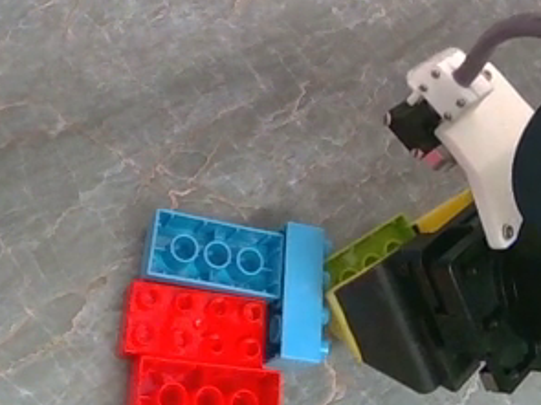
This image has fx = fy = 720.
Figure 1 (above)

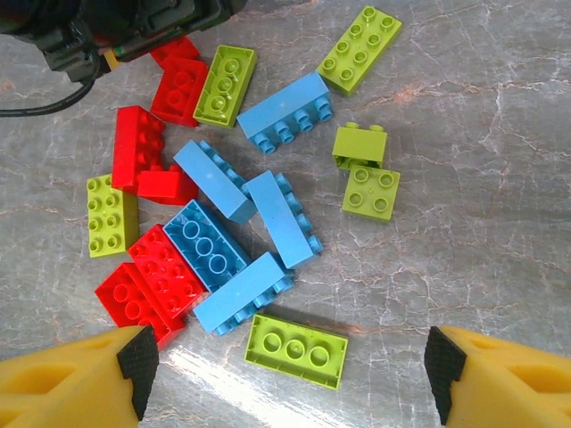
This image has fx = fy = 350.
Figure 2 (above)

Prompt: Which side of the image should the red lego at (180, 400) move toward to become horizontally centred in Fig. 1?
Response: right

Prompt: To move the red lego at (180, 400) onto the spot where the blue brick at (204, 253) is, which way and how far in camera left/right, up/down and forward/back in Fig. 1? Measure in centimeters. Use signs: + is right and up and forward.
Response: +0.9, +5.7, +2.7

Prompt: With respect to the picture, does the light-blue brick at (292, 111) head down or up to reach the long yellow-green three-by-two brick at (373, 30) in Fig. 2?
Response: up

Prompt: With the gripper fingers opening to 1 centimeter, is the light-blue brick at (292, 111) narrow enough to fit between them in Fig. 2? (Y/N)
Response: N

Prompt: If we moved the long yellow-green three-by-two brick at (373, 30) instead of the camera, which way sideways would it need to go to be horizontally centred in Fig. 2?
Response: left

